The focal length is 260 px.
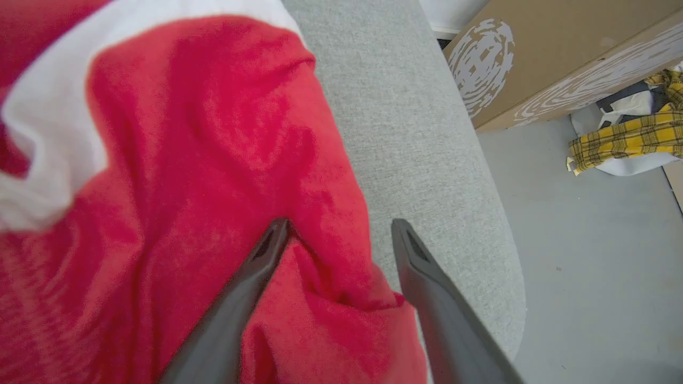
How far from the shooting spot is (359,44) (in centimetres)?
16.7

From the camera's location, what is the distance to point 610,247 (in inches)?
26.56

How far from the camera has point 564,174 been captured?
692 mm

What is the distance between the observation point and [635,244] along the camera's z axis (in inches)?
27.91

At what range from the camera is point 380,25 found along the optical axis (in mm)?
181

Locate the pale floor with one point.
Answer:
(587, 240)
